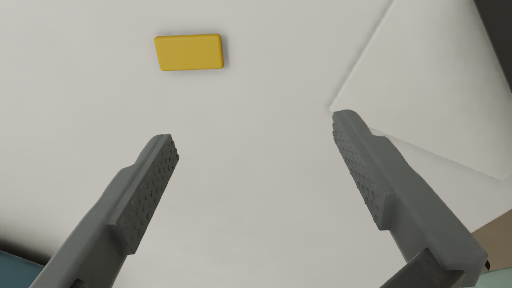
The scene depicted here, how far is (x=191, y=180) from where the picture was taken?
11.63 inches

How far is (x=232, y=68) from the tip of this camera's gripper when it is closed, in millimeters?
117

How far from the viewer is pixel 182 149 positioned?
0.275 metres

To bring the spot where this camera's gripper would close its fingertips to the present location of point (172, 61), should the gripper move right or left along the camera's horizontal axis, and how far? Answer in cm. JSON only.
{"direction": "left", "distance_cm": 6.8}

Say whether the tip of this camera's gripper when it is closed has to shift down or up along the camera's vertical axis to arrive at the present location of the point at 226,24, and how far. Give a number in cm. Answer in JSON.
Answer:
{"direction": "up", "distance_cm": 9.3}

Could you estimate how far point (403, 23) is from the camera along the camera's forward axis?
208mm

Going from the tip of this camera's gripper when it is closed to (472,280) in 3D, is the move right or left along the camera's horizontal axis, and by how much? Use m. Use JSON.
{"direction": "right", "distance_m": 0.049}

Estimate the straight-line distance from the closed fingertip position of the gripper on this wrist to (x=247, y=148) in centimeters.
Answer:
13.9

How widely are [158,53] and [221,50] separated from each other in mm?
52

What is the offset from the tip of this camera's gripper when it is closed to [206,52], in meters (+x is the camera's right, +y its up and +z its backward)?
(-0.039, 0.071, -0.082)

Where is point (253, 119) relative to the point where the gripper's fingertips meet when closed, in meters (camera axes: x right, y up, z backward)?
(-0.001, 0.020, -0.122)

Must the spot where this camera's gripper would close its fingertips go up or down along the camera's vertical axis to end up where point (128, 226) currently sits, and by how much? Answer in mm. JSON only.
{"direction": "down", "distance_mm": 32}

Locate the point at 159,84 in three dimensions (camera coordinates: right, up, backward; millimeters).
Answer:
(-88, 54, -239)

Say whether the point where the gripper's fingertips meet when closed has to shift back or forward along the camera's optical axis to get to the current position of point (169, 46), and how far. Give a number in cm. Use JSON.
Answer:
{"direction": "forward", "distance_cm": 8.0}

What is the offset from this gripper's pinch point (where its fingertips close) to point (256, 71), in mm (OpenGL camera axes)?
(2, 60, -98)

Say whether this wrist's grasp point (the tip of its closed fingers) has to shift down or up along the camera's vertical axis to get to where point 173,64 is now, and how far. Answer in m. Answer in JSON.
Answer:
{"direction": "up", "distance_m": 0.063}

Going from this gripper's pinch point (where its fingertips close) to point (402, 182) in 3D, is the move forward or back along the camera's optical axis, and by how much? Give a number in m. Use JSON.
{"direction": "back", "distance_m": 0.058}

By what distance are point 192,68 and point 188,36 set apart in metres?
0.025

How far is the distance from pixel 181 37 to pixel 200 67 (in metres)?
0.027

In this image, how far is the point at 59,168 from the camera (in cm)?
28.8
